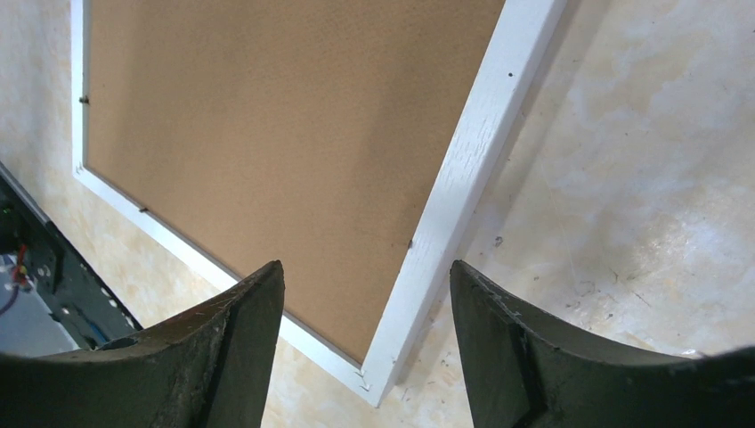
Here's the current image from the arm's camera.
Input: left/right distance from the fingertips to the brown backing board at column 276, row 106
(Unit: m) Digits only. Positive means right.
Output: -0.055
Input: would 0.16 metres of forward travel leave the gripper short of the brown backing board at column 276, row 106
Output: no
